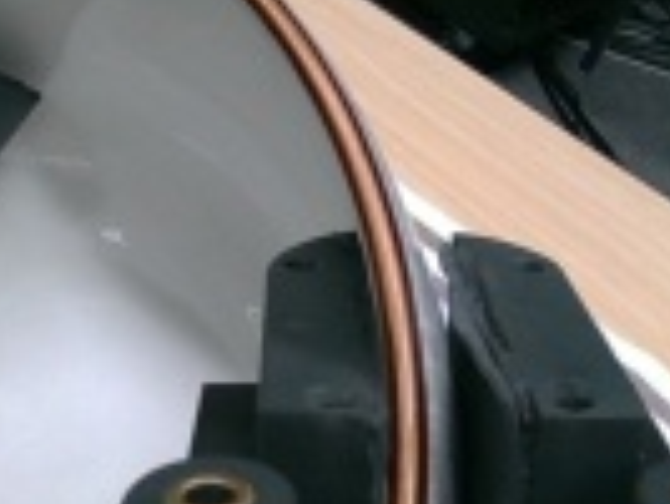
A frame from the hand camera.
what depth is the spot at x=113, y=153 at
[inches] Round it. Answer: about 5 in
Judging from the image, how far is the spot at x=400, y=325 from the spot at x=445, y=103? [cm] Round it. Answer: about 50 cm
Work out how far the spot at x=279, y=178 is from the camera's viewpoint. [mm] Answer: about 105 mm
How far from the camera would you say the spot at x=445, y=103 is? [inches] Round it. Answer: about 22 in
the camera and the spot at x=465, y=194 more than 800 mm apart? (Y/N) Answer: N
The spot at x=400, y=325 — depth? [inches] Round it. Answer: about 3 in
